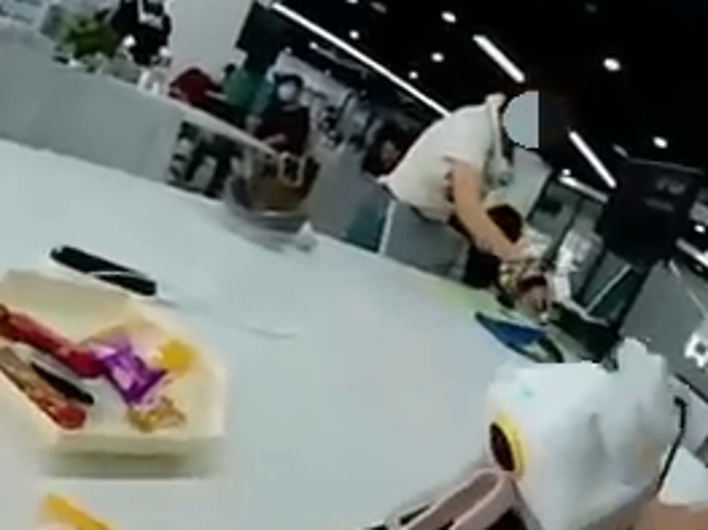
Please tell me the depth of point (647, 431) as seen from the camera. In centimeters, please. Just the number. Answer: 21.6
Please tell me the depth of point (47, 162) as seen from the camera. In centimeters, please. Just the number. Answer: 90.4
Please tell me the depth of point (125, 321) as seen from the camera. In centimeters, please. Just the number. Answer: 45.8
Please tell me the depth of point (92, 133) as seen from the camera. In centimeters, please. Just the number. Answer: 103.0
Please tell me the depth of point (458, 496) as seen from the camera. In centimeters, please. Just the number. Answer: 24.3
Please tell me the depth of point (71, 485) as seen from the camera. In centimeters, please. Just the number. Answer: 28.6
